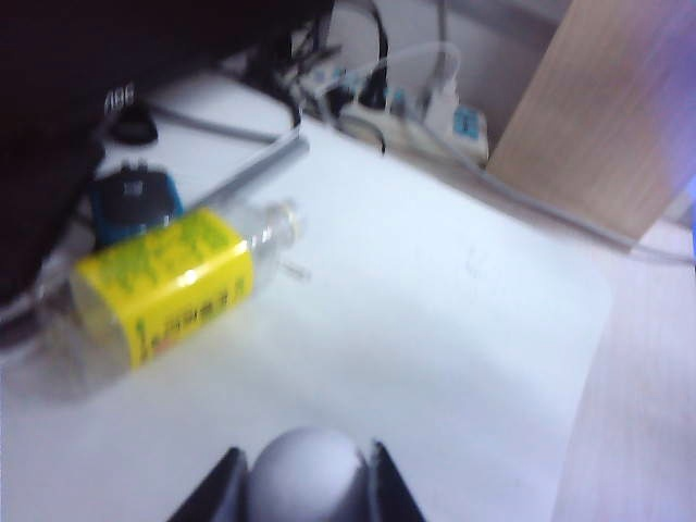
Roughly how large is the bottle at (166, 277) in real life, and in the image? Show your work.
Real size ≈ 16.7 cm
Edge pixels: (51, 350), (285, 203)
Size in the image = √((285 − 51)² + (350 − 203)²) = 276 px
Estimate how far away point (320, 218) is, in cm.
41.6
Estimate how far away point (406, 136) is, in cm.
62.3
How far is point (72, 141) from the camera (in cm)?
34.6
